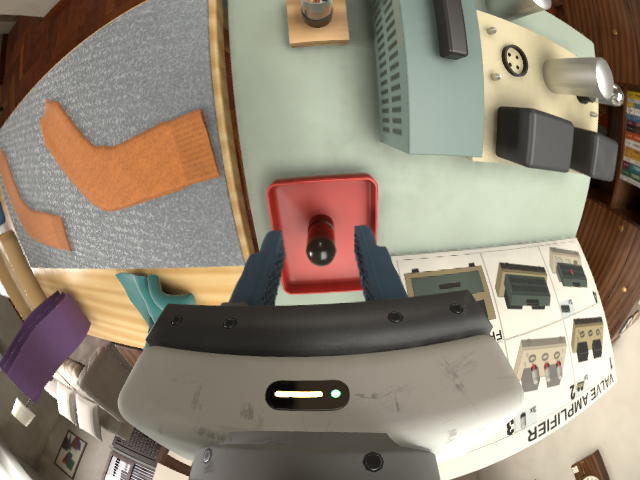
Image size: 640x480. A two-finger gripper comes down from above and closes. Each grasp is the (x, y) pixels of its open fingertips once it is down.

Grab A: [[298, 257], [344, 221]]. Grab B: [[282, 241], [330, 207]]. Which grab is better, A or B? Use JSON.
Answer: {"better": "A", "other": "slips"}

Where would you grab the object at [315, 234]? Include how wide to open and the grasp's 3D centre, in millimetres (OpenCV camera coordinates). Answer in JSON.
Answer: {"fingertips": [[296, 240], [345, 240]], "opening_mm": 50, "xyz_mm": [1, 0, 250]}

